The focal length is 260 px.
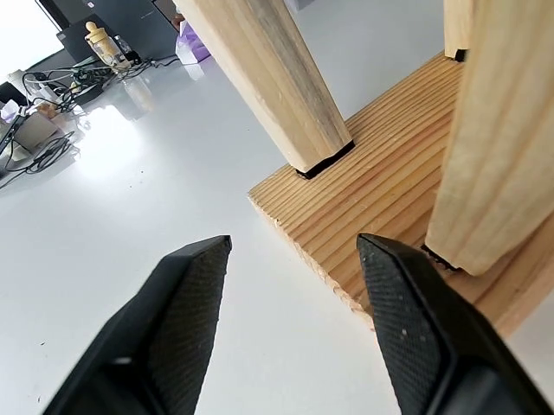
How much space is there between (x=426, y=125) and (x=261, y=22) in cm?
10.4

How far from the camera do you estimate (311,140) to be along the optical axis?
0.150 m

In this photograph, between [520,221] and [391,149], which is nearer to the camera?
[520,221]

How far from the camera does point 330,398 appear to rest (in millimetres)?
100

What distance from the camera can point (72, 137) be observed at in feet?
1.984

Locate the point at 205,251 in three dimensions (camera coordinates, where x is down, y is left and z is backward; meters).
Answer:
(0.008, 0.025, -0.080)

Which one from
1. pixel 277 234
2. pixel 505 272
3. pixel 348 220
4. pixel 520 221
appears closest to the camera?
pixel 520 221

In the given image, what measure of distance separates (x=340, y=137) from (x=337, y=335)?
110 millimetres

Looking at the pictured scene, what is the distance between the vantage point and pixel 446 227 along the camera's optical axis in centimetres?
8.5

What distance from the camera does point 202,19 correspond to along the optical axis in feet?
0.367

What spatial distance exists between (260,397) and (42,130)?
36.15 inches

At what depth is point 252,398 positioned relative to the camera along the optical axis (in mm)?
109

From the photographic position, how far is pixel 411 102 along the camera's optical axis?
6.75 inches

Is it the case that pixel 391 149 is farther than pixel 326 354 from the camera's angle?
Yes

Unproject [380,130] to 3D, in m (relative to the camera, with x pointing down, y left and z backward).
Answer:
(-0.058, -0.059, -0.164)

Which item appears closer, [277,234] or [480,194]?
[480,194]

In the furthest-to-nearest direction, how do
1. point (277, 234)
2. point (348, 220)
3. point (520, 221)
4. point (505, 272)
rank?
1. point (277, 234)
2. point (348, 220)
3. point (505, 272)
4. point (520, 221)

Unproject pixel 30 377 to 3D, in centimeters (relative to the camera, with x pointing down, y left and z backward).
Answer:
(9.5, 15.9, -16.0)

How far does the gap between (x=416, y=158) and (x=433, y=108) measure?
47mm

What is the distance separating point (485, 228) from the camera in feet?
0.236

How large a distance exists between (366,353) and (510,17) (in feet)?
0.355

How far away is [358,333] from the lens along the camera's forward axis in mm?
114

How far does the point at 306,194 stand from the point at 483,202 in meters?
0.094
